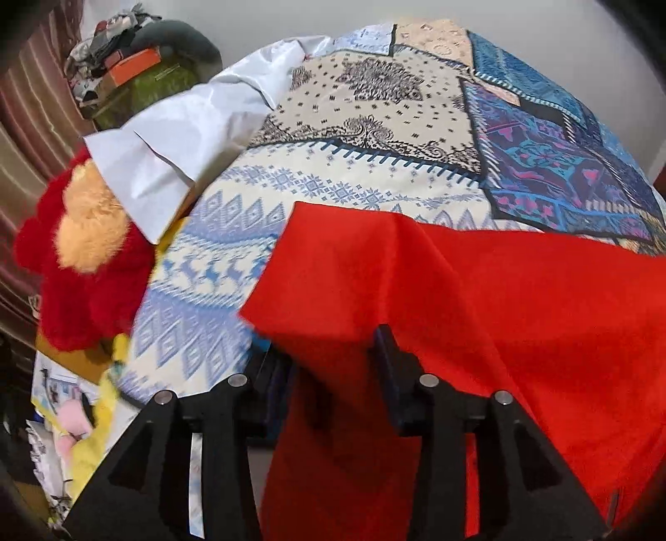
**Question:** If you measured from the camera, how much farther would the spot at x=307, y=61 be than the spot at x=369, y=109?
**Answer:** 4.4 centimetres

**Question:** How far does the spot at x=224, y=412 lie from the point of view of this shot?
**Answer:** 6.0 centimetres

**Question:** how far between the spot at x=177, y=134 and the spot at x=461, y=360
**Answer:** 33.6 centimetres

